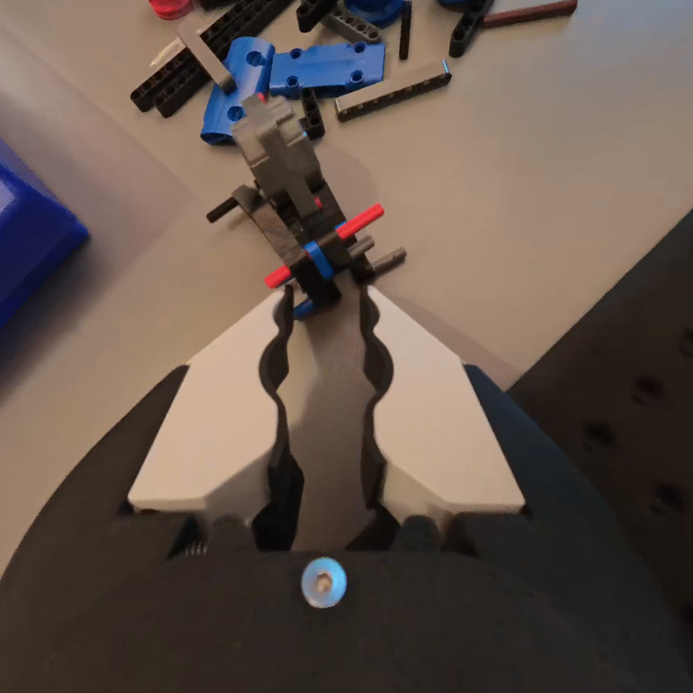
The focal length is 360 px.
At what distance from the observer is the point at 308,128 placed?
168 millimetres

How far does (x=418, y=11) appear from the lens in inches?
7.00

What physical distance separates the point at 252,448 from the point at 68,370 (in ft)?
0.51

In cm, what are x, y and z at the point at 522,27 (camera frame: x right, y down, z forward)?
(8.2, -15.0, 16.9)

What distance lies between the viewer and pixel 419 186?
164 mm

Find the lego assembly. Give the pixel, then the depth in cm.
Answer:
[292, 200], 13.6 cm

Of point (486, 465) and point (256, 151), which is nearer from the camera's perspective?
point (486, 465)

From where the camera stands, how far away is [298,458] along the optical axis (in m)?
0.15

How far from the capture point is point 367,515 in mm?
147

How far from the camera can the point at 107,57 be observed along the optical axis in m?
0.20

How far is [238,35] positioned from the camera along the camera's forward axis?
0.18 metres

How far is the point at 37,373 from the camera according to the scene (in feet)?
0.57

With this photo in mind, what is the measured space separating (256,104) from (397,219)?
73 mm

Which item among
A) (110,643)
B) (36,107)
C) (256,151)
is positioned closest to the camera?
(110,643)

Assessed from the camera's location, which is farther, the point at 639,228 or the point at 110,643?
the point at 639,228

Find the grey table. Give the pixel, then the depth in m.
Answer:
(57, 365), 0.174 m

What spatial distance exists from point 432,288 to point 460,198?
43 mm

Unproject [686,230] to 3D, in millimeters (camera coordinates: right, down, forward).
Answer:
(124, -43, 138)

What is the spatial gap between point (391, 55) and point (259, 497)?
207 millimetres
